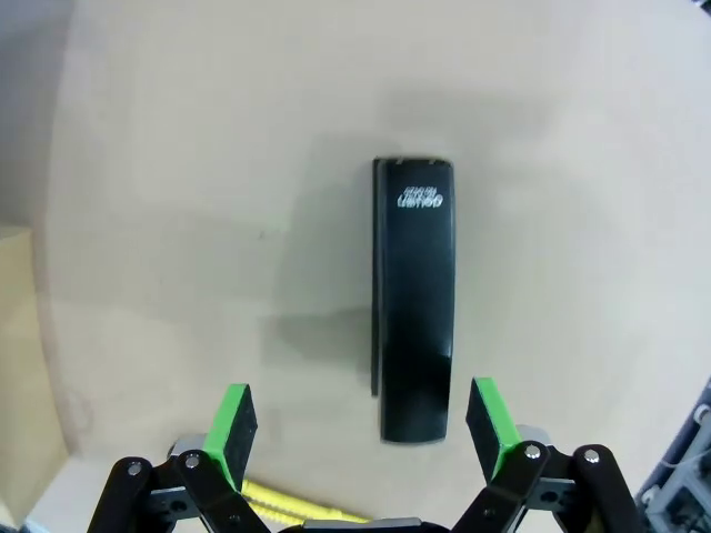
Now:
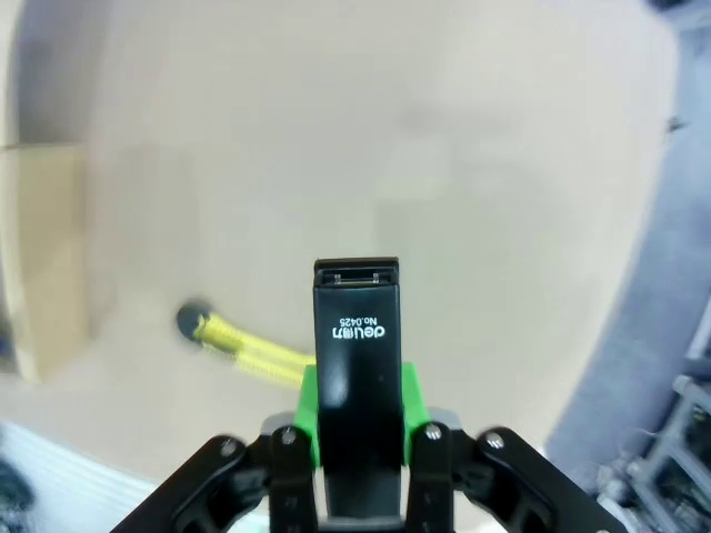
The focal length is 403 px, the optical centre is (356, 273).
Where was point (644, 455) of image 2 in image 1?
[662, 485]
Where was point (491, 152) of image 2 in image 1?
[595, 267]
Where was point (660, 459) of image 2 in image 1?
[675, 488]
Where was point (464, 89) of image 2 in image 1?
[572, 176]
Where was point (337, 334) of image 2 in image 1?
moved
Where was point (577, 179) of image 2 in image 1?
[682, 291]
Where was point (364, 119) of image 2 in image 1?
hidden
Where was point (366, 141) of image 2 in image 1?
hidden
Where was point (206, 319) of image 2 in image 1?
hidden
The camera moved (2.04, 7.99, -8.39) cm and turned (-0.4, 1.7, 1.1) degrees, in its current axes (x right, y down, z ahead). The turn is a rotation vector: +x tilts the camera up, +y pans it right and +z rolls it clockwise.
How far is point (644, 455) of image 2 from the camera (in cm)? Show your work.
In image 1: (662, 485)
Lens distortion: too large to triangulate
Depth ≈ 147.3 cm
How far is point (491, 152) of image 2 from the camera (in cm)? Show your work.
In image 1: (595, 267)
Lens distortion: too large to triangulate
Depth ≈ 26.9 cm
